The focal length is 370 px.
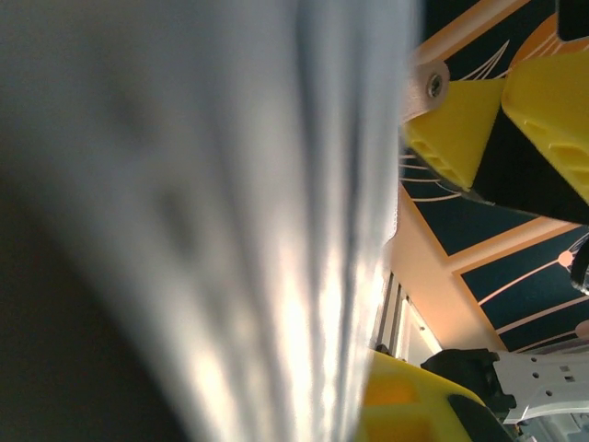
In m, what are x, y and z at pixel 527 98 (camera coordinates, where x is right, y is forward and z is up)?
(0.070, 0.108, 0.037)

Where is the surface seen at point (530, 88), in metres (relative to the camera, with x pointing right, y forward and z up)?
(0.071, 0.108, 0.040)

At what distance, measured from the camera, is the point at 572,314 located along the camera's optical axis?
0.65m

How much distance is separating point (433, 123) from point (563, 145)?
0.07 metres

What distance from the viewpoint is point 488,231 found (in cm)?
64.3

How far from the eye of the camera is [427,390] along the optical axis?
6.5cm

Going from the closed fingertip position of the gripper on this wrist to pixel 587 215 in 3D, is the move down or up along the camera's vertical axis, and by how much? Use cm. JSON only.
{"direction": "up", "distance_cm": 3.8}

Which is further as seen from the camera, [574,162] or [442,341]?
[442,341]

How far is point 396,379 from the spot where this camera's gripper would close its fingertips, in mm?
31

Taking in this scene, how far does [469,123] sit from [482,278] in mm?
582

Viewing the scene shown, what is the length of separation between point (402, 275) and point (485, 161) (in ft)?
1.87

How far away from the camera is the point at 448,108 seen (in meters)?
0.18

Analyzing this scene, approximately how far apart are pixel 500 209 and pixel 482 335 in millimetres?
269

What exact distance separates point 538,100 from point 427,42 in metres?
0.55

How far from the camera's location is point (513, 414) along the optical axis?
1.160 ft

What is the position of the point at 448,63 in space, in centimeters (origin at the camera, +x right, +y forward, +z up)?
(24.7, 57.1, 25.1)

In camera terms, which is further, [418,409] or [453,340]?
[453,340]

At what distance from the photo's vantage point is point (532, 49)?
20.62 inches

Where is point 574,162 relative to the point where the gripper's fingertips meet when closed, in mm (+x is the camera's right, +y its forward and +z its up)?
(88, 20, 53)

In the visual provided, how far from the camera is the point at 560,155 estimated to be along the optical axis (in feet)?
0.38

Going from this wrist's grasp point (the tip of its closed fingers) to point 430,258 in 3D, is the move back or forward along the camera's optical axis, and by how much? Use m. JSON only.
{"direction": "forward", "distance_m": 0.604}

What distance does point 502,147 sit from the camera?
19.0cm

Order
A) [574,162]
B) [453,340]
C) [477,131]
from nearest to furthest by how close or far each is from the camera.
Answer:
1. [574,162]
2. [477,131]
3. [453,340]

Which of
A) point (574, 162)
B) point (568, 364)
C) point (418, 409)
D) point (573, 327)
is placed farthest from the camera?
point (573, 327)

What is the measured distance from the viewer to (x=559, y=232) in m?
0.60

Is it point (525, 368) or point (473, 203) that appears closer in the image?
point (525, 368)

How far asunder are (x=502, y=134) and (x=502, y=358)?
0.29 metres
